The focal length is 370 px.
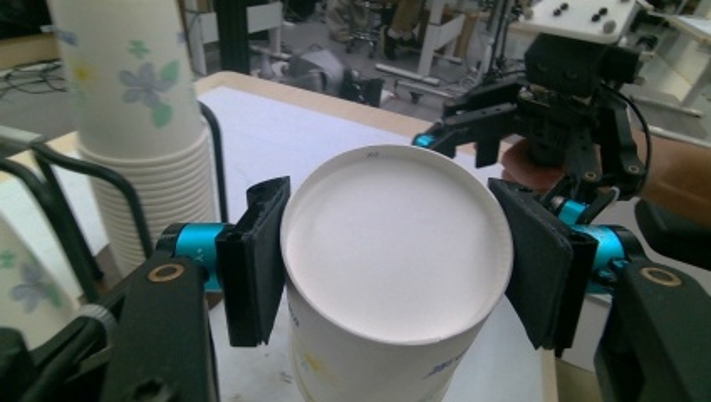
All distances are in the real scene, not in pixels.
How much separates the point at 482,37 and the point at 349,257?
135.08 inches

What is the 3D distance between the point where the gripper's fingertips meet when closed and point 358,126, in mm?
445

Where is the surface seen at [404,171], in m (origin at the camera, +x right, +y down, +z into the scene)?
(0.014, -0.008, 0.100)

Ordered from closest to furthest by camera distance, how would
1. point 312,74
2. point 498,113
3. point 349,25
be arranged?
point 498,113 → point 312,74 → point 349,25

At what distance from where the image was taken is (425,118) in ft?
7.142

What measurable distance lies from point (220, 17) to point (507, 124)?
1.309 m

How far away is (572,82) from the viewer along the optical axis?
21.4 cm

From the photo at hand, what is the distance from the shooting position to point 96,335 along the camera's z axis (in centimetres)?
6.4

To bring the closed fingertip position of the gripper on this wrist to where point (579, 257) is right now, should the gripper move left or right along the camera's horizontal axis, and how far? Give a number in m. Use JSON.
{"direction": "right", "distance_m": 0.034}

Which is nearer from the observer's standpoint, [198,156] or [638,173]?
[638,173]

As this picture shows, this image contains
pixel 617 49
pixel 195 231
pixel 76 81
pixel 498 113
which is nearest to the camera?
pixel 195 231

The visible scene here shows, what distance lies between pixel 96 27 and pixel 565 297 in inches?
8.23

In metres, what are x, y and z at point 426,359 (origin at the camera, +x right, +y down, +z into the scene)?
(0.015, 0.034, 0.077)

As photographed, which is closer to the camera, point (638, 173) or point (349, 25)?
point (638, 173)

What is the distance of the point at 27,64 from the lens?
205.0cm

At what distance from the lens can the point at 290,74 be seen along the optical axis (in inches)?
82.53

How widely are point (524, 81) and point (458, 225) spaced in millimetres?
200

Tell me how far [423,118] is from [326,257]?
219.0 centimetres

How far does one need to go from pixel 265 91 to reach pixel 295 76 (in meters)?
1.516

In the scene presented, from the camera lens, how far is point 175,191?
0.221m

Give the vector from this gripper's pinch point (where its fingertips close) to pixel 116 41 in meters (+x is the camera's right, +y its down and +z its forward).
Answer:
(-0.121, -0.082, 0.055)

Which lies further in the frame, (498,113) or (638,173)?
(498,113)

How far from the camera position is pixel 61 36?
0.170m

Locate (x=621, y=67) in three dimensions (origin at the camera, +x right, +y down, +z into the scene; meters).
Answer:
(0.150, -0.075, 0.204)

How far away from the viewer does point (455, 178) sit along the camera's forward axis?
3.90 inches

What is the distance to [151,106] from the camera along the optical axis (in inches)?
7.43

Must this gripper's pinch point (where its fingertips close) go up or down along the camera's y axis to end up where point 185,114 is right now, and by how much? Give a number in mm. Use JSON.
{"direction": "up", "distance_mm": 57}
